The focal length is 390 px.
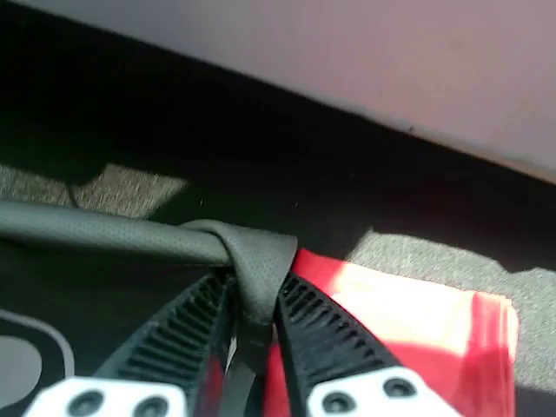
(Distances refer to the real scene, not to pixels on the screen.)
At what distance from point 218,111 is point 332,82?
0.103 meters

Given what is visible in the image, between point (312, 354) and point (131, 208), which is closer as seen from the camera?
point (312, 354)

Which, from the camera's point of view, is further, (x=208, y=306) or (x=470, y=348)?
(x=470, y=348)

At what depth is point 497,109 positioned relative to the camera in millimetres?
325

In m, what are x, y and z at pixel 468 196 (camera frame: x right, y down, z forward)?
(0.177, -0.006, 0.360)

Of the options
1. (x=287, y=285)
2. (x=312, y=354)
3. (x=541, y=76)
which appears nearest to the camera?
(x=312, y=354)

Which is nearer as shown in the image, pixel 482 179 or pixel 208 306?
pixel 208 306

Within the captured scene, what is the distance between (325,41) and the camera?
0.995ft

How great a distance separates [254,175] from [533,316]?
9.99 inches

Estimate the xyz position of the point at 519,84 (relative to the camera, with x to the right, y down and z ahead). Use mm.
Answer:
(186, -89, 298)

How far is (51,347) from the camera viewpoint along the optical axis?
24.7 centimetres

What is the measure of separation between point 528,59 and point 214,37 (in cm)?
23.6

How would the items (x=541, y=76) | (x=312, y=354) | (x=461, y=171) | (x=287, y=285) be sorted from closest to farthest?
1. (x=312, y=354)
2. (x=287, y=285)
3. (x=541, y=76)
4. (x=461, y=171)

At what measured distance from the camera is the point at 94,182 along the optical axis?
0.982 feet

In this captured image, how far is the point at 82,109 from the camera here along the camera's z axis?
12.80 inches

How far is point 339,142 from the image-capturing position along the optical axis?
0.359 m

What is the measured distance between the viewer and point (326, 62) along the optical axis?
321 mm

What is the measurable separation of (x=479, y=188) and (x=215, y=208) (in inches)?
9.58

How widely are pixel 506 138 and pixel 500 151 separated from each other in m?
0.020

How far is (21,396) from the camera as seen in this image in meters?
0.234

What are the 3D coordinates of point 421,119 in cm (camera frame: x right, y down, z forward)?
(13.4, -7.5, 35.7)

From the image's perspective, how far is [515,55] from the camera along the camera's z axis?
277mm

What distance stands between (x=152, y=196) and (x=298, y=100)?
0.164m
